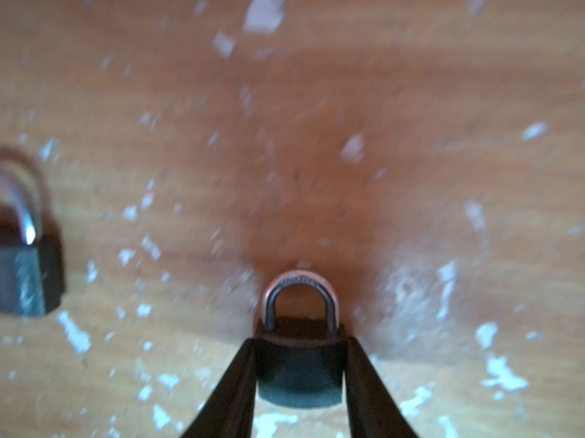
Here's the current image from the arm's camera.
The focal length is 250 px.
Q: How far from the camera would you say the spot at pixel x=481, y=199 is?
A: 7.5 centimetres from the camera.
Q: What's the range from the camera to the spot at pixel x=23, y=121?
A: It's 8.4 centimetres away.
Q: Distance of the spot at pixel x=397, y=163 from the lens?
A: Roughly 7.5 centimetres.
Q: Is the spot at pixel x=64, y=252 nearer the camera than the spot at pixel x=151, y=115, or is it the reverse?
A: It looks like the spot at pixel x=151, y=115 is nearer.
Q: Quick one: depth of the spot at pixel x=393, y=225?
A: It's 8.1 centimetres away.
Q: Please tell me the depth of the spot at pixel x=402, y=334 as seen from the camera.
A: Somewhere near 9.3 centimetres.
